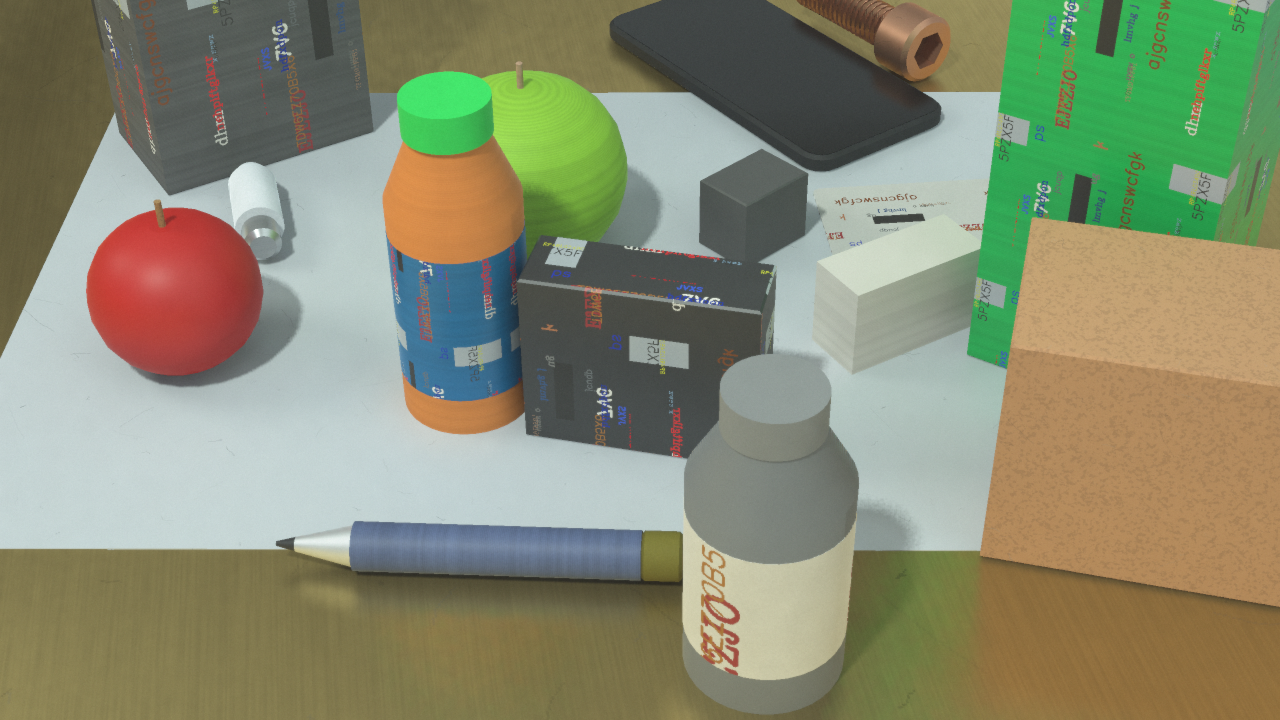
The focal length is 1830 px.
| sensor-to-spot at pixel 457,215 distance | 58.2 cm |
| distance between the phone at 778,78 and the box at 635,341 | 25.4 cm |
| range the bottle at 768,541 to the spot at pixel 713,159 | 31.3 cm |
